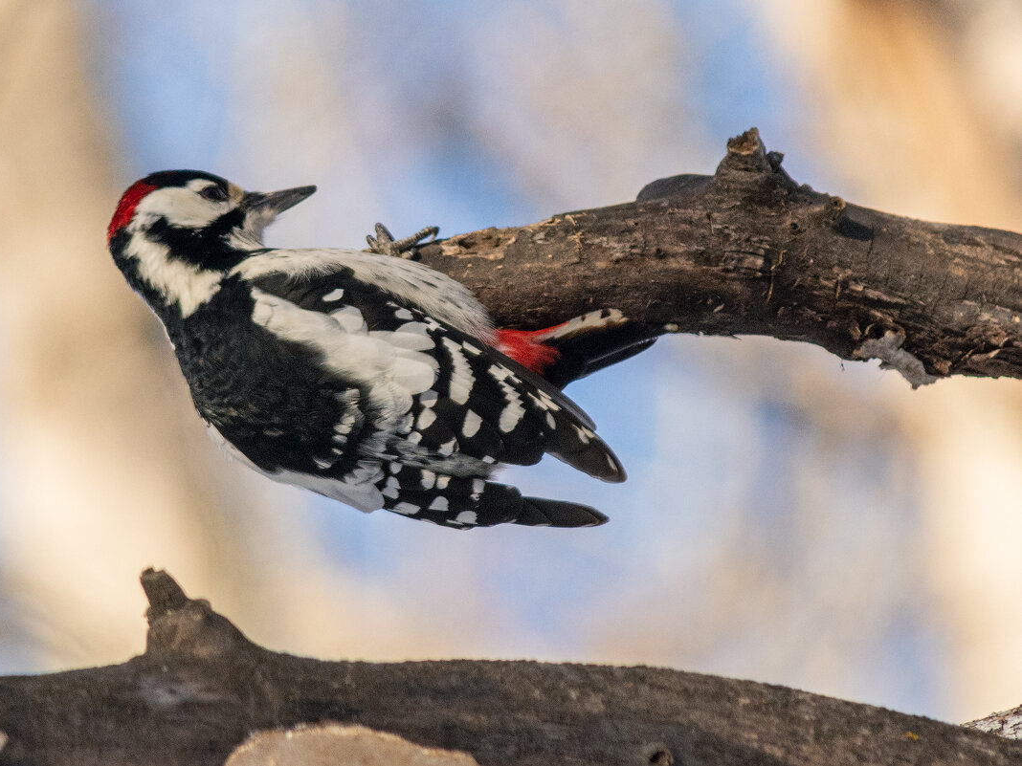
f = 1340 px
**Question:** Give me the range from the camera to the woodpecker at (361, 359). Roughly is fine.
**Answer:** From the viewpoint of this photo, the woodpecker at (361, 359) is 36 centimeters away.

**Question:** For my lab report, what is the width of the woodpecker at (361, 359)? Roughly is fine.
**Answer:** The real-world width of the woodpecker at (361, 359) is close to 8 centimeters.

